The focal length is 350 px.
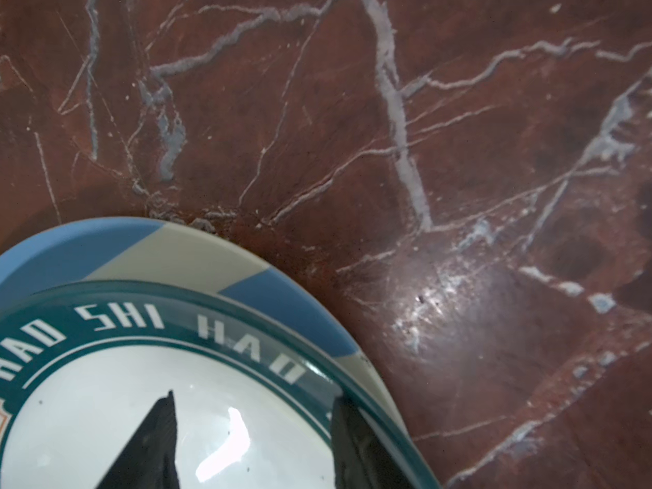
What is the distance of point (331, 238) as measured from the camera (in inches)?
4.96

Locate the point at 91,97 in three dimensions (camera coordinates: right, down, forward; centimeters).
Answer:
(-8.9, -5.3, 11.5)

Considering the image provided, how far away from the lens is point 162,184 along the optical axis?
122 mm

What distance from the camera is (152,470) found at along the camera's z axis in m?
0.069

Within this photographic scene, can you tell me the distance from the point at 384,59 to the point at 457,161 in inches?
1.52

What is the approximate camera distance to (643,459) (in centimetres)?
14.0

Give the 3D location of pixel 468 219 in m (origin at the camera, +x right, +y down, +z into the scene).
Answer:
(0.044, -0.008, 0.125)

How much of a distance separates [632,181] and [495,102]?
44 mm

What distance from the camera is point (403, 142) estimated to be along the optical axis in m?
0.120

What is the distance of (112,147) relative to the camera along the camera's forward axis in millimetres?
119

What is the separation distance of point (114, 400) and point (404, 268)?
0.111m

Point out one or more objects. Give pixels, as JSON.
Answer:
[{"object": "blue-white striped plate", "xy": [97, 245]}]

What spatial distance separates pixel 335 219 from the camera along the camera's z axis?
12.5 centimetres

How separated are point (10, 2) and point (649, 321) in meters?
0.244

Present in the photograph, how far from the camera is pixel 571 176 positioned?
4.84 inches
